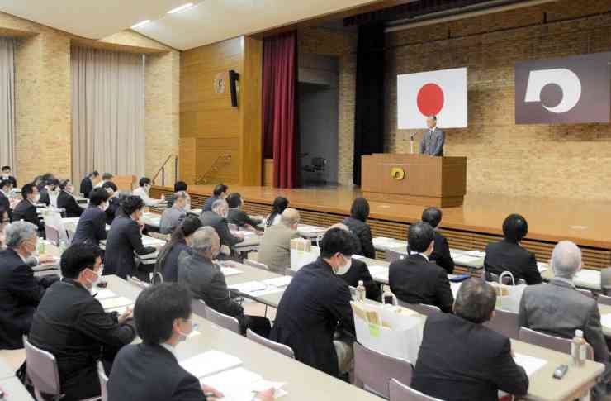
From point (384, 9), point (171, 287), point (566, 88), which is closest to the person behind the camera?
point (171, 287)

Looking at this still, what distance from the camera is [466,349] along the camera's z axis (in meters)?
2.42

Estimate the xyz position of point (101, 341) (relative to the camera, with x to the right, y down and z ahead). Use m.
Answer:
(-1.00, 0.69, 2.91)

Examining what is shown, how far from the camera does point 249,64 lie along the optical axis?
15.1 m

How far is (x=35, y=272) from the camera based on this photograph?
5043 mm

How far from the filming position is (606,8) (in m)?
12.2

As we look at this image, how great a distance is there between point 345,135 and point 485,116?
462 cm

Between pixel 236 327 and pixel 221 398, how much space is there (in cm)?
109

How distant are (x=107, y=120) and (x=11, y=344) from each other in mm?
13741

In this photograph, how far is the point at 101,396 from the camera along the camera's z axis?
9.10 feet

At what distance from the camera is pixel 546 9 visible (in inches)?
516

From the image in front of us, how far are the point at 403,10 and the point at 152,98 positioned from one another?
7741 millimetres

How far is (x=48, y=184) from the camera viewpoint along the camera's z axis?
11.3 meters

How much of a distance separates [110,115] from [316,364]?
1519cm

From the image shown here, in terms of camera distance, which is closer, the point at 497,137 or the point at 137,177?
the point at 497,137

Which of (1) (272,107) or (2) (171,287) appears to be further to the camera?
(1) (272,107)

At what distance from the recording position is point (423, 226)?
3926 millimetres

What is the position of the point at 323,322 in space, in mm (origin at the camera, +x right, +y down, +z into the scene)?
(97, 664, 3234)

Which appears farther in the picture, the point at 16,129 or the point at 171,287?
the point at 16,129

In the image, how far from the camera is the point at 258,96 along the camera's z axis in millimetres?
15344

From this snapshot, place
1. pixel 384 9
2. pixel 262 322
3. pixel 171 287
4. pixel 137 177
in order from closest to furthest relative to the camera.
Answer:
1. pixel 171 287
2. pixel 262 322
3. pixel 384 9
4. pixel 137 177

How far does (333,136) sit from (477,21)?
5.45 meters

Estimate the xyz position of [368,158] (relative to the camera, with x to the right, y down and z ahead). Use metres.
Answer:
(1.11, -0.74, 10.43)
